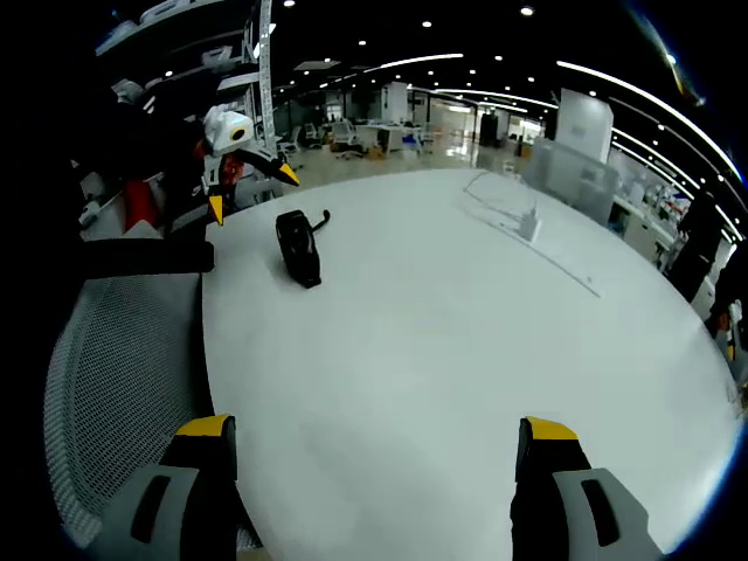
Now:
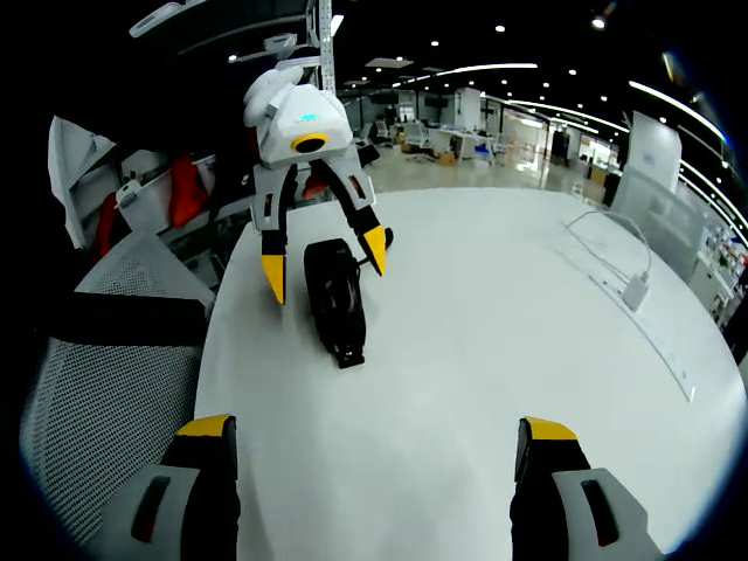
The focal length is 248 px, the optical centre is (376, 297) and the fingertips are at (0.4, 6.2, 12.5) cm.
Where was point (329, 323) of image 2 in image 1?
[294, 259]
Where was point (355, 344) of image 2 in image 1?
[314, 273]
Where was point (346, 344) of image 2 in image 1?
[308, 274]
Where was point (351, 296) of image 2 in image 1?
[309, 240]
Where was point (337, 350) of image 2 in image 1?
[301, 278]
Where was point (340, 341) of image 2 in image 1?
[303, 271]
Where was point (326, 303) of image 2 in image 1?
[295, 245]
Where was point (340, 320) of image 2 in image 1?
[302, 257]
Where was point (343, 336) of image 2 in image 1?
[304, 267]
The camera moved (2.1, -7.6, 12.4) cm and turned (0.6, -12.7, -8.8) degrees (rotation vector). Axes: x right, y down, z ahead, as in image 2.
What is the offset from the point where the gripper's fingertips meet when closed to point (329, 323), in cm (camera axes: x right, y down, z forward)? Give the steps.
In image 1: (294, 259)
Lens distortion: small
Corrected for the turn = (294, 259) rotated by (-0.6, 12.7, 8.8) degrees = (358, 256)
Disparity in y = 256 - 323 = -67 px
Pixels from centre = 256 - 297 = -41 px
Depth = (focal length * move down - pixels from centre * move ahead) / disparity = (248 * (-7.6) - (-41) * 12.4) / (-67) = (-1884.8 - (-508.4)) / (-67) = -1376.4 / (-67) = 20.5 cm
Right of the camera = (x - centre x) * depth / focal length = (329 - 376) * 20.5 / 248 = -3.9 cm
Down from the camera = (y - centre y) * depth / focal length = (323 - 297) * 20.5 / 248 = 2.1 cm
Offset = (right, down, depth) - fingertips = (-3.9, 2.1, 20.5) - (0.4, 6.2, 12.5) = (-4.3, -4.1, 8.0) cm
Between the fingers? no
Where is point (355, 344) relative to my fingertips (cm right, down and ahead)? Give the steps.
In image 1: (314, 273)
Lens distortion: small
Corrected for the turn = (314, 273) rotated by (-0.6, 12.7, 8.8) degrees = (374, 271)
Disparity in y = 271 - 344 = -73 px
Pixels from centre = 271 - 297 = -26 px
Depth = (focal length * move down - pixels from centre * move ahead) / disparity = (248 * (-7.6) - (-26) * 12.4) / (-73) = (-1884.8 - (-322.4)) / (-73) = -1562.4 / (-73) = 21.4 cm
Right of the camera = (x - centre x) * depth / focal length = (355 - 376) * 21.4 / 248 = -1.8 cm
Down from the camera = (y - centre y) * depth / focal length = (344 - 297) * 21.4 / 248 = 4.1 cm
Offset = (right, down, depth) - fingertips = (-1.8, 4.1, 21.4) - (0.4, 6.2, 12.5) = (-2.2, -2.1, 8.9) cm
Between the fingers? no
